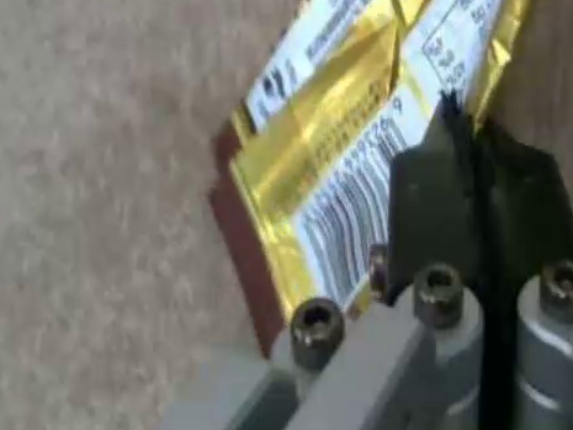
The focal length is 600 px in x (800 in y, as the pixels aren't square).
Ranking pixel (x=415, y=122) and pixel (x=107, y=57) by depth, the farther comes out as pixel (x=107, y=57).
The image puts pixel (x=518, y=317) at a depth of 89 millimetres.
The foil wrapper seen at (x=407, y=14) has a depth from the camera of 129 millimetres.
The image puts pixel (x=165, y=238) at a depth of 181 millimetres.
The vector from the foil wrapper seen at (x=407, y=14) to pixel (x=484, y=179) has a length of 36 millimetres.
